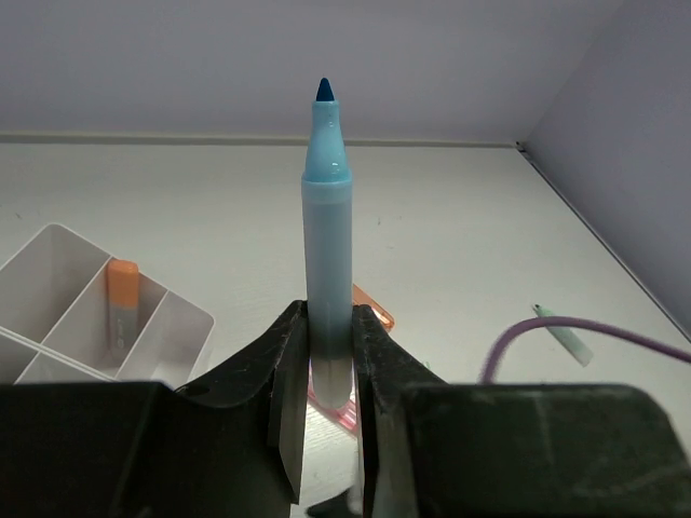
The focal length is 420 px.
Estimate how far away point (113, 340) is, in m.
0.391
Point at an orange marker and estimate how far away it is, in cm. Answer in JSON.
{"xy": [123, 272], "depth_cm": 34.5}
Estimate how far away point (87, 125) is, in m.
0.629
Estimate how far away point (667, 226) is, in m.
0.758
